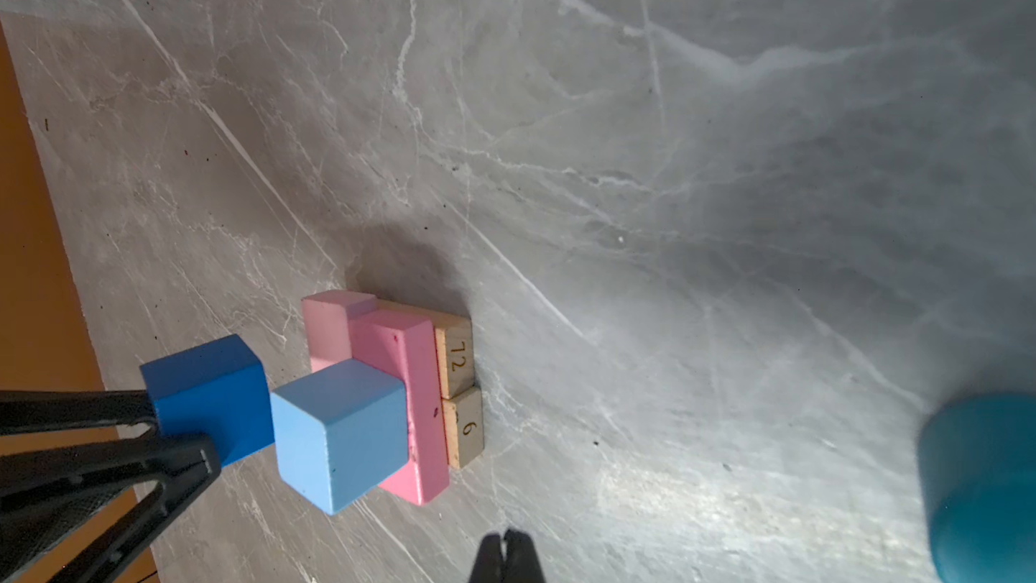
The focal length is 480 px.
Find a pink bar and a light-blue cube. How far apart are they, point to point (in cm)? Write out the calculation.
Pink bar: at (389, 338), depth ≈ 15.9 cm
Light-blue cube: at (342, 410), depth ≈ 14.2 cm
Gap in the image plane ≈ 2.0 cm
Depth gap = 15.9 - 14.2 = 1.7 cm
Total distance = sqrt(gap in the image plane^2 + depth gap^2) = sqrt(2.0^2 + 1.7^2) = 2.6 cm
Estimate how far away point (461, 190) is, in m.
0.166
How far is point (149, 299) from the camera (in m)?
0.384
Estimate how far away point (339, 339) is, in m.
0.176
